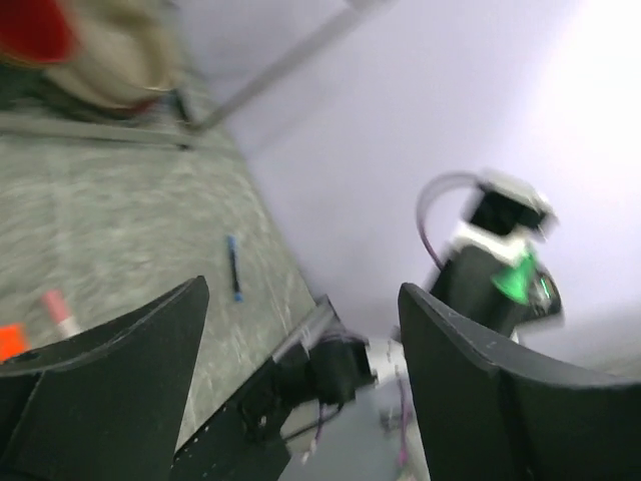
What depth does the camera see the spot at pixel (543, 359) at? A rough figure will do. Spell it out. Seventy-nine millimetres
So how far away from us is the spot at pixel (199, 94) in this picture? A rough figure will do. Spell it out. Seven hundred sixty-eight millimetres
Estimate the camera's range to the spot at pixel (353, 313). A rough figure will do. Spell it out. Eight hundred fifty-one millimetres
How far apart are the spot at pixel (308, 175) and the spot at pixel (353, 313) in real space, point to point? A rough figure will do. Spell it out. Three hundred eight millimetres
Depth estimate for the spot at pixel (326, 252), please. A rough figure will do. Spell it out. Eight hundred forty-two millimetres
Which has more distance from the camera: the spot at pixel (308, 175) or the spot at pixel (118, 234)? The spot at pixel (308, 175)
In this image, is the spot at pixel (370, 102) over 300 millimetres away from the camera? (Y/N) Y
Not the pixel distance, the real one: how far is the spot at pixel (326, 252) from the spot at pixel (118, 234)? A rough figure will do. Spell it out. Four hundred fifty-five millimetres
